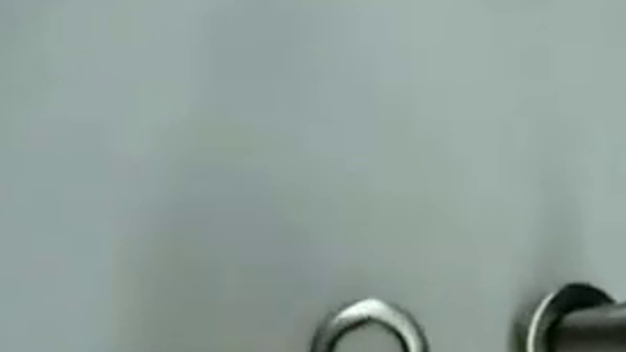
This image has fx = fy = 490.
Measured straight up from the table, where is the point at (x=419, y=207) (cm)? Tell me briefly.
Its height is 0.0 centimetres.
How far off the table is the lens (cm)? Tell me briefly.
The camera is at 14.6 centimetres.
